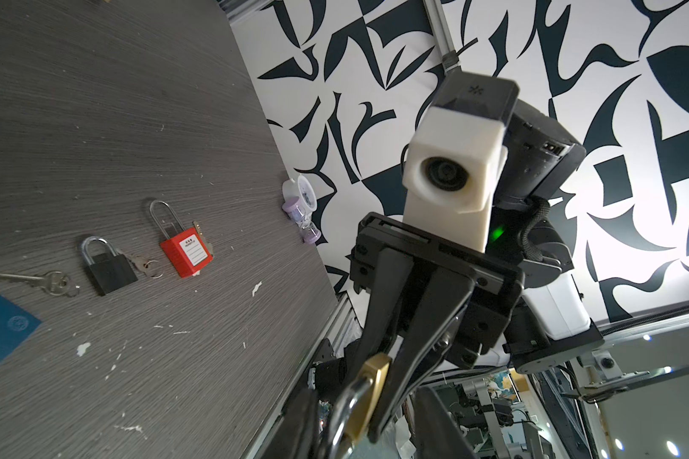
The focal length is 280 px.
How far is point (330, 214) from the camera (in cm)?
77.9
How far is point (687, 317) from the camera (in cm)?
64.9
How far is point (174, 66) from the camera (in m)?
0.44
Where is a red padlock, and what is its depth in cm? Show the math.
Pixel: (186, 248)
Edges: (155, 199), (201, 269)
Size in pixels = sqrt((201 - 155)**2 + (269 - 199)**2) = 84 px
Physical size ~ 9.5 cm
Depth = focal length * physical size / size in pixels = 280 * 9.5 / 84 = 31.7 cm
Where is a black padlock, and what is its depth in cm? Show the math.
Pixel: (110, 269)
Edges: (95, 236), (119, 288)
Size in pixels = sqrt((119 - 95)**2 + (288 - 236)**2) = 57 px
Physical size ~ 5.2 cm
Depth = focal length * physical size / size in pixels = 280 * 5.2 / 57 = 25.5 cm
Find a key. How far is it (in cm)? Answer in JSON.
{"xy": [56, 283], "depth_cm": 23.1}
